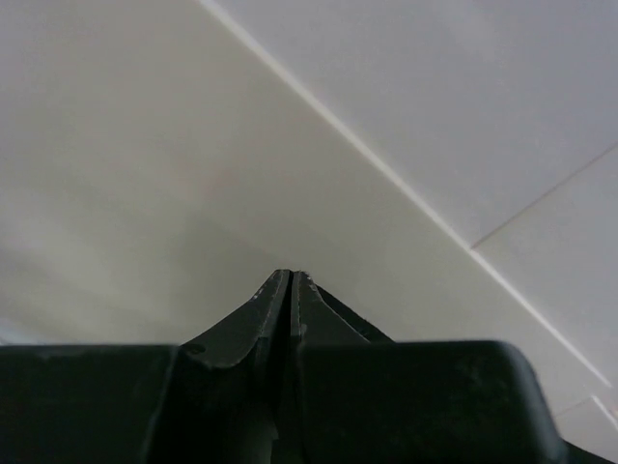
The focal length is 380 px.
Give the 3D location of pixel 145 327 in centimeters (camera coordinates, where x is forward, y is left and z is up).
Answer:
(58.9, 24.6, -14.1)

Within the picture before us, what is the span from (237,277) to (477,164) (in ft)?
1.161

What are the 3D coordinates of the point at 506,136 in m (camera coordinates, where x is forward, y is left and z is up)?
(0.456, -0.250, 0.123)

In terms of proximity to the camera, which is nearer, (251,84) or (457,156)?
(251,84)

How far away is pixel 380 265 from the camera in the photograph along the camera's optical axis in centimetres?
53.7

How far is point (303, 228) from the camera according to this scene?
1.622 ft

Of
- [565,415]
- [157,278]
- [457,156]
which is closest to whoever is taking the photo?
[457,156]

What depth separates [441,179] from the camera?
18.86 inches

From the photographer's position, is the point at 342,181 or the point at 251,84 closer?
the point at 251,84

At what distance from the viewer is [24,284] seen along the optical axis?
20.83 inches

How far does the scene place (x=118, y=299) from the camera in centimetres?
55.2

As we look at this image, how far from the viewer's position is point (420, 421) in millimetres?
30

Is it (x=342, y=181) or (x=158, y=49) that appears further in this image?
(x=342, y=181)

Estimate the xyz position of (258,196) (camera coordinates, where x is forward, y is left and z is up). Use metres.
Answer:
(0.464, 0.054, 0.050)

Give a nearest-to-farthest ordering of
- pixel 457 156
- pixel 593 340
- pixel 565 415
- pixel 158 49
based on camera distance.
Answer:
pixel 158 49 → pixel 457 156 → pixel 593 340 → pixel 565 415

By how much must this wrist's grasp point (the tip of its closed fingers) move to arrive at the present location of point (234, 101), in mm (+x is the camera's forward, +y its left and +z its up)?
(250, 67, 160)

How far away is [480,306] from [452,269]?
10.3 cm

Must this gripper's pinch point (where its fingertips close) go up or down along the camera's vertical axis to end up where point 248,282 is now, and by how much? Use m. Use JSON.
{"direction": "down", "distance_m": 0.049}

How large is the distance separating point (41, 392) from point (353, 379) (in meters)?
0.027

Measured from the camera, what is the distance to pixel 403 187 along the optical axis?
477mm

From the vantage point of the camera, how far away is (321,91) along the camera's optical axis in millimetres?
403

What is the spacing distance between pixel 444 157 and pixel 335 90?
0.162m

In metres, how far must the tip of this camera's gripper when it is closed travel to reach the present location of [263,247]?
0.363

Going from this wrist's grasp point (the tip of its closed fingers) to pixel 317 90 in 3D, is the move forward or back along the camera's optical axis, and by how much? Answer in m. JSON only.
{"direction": "forward", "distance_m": 0.253}

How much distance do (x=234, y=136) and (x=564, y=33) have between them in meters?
0.371

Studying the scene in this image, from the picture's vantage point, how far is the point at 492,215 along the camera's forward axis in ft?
1.703

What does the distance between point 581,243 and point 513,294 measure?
12.2 cm
